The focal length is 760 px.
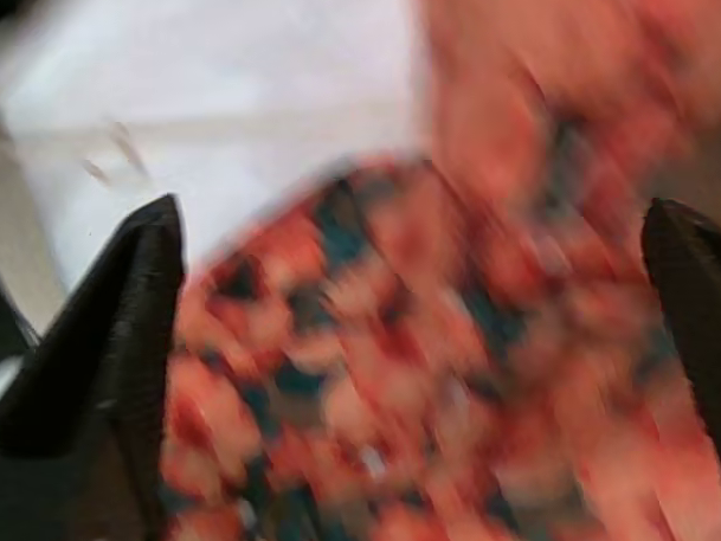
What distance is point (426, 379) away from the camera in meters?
0.53

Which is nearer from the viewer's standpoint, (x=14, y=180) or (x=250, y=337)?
(x=250, y=337)

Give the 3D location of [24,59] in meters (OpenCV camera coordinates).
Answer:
(-0.306, -0.192, 0.679)

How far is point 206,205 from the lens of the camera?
0.62 m

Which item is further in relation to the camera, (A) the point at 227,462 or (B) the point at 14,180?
(B) the point at 14,180

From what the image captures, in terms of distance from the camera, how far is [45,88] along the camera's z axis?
67.9cm

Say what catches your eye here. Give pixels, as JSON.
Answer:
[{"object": "shirt", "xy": [427, 436]}]

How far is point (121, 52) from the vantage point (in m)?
0.67

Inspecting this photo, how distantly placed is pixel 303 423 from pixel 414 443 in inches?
3.19

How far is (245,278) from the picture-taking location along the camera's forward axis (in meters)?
0.58

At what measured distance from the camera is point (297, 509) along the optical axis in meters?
0.54

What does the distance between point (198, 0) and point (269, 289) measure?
0.28 m

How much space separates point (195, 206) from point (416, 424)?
9.95 inches

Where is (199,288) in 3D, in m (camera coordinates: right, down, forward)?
(-0.123, 0.013, 0.579)

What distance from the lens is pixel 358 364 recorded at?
54.1 centimetres

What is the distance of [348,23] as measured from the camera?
63.9cm

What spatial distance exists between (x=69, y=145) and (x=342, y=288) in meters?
0.29
